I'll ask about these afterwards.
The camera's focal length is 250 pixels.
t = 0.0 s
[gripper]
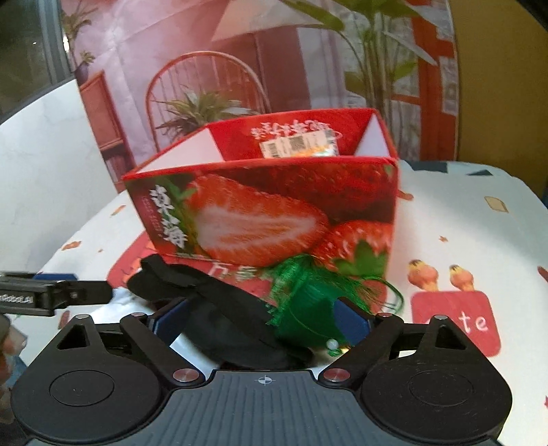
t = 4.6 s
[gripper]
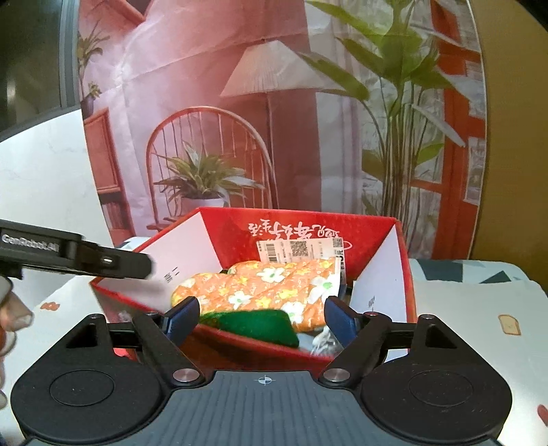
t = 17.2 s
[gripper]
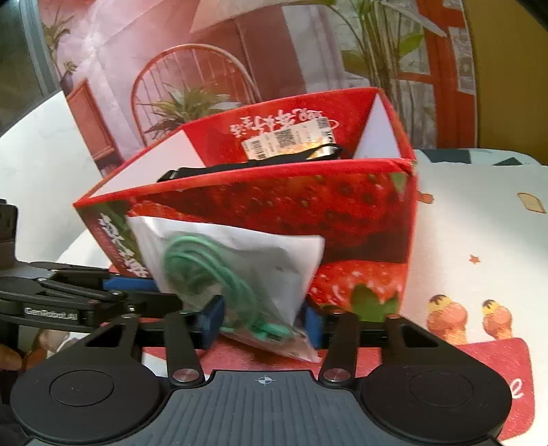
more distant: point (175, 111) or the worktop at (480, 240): point (175, 111)
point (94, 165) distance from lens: 101 centimeters
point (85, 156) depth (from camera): 97 centimeters
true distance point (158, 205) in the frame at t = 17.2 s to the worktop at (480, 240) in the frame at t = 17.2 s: 30 centimeters
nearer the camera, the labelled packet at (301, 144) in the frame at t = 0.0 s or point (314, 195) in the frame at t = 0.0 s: point (314, 195) in the frame at t = 0.0 s
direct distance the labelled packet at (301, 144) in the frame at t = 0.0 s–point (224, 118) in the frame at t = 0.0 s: 37 centimeters
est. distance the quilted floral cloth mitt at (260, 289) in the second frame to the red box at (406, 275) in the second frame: 18 centimeters
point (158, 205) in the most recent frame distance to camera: 17 centimeters
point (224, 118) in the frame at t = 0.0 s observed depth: 68 centimeters
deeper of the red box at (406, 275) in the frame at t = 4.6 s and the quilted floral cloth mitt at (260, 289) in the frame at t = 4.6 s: the quilted floral cloth mitt
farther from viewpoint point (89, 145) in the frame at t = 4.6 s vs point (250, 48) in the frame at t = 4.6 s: point (89, 145) in the frame at t = 4.6 s
